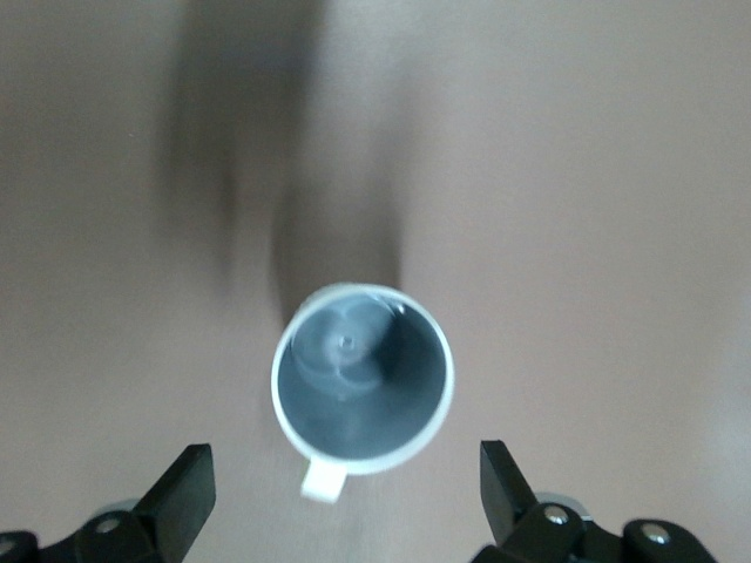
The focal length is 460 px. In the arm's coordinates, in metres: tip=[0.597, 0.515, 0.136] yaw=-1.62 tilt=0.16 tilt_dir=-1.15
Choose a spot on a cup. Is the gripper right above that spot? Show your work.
Cup: at (364, 364)
Going straight down, the gripper lands at: (330, 367)
Gap right in the image ~ 0.022 m
Gap up in the image ~ 0.001 m
Image right, in the arm's axes = (cos(yaw), sin(yaw)) = (cos(-1.62), sin(-1.62)) = (-0.049, -0.999)
Image up, in the arm's axes = (-sin(yaw), cos(yaw)) = (0.999, -0.049)
Move = gap right * image right + gap up * image up = 0.022 * (-0.049, -0.999) + 0.001 * (0.999, -0.049) = (0.000, -0.022) m
Goal = tip + move = (0.597, 0.515) + (0.000, -0.022) = (0.597, 0.493) m
Length of the move = sqrt(0.000**2 + (-0.022)**2) = 0.022 m
Lined up (within 0.02 m)? 0.022 >= 0.02, so no
